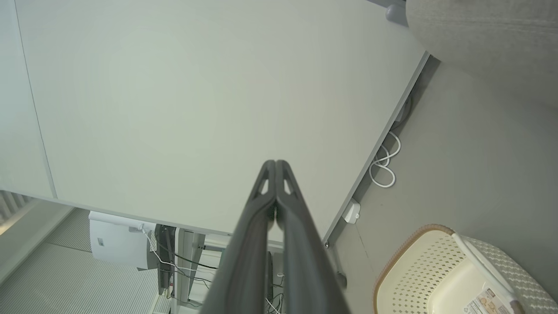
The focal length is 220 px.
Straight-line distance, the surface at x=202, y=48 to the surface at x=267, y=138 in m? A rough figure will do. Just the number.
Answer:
0.33
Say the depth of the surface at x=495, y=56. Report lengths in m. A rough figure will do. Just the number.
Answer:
0.20
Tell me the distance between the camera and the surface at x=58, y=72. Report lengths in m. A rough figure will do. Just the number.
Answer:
0.59
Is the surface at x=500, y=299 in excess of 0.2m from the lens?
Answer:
yes
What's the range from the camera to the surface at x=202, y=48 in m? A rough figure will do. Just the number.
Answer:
0.59
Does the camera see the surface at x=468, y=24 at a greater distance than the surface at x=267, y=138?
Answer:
no
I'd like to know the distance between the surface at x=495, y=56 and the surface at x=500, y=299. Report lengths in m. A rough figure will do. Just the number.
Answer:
0.45
